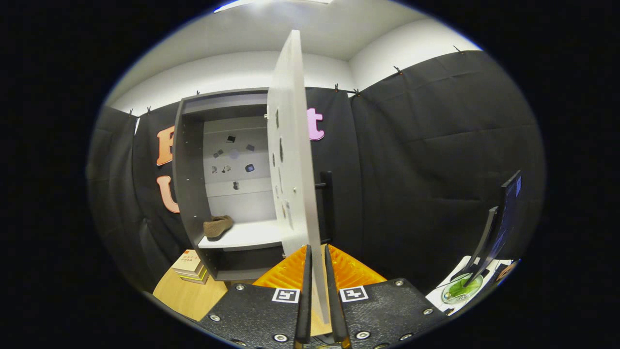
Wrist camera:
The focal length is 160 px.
**What depth does the camera see the brown shoe at pixel column 216, row 227 at? (in centimetres) Round it.**
48 cm.

**Say how far the grey shoe cabinet at pixel column 191, row 160 is from the brown shoe at pixel column 216, row 227. (in centimetres) Round it.**
32 cm.

**What distance is pixel column 374, row 169 from the camera at? (in centimetres) Round it.**
120 cm.

**Tell me the distance between the camera and pixel column 307, row 88. (in centimetres) Round it.**
115 cm.

**I'm checking: the grey shoe cabinet at pixel column 191, row 160 further than 100 cm from the camera? (Y/N)**
N.

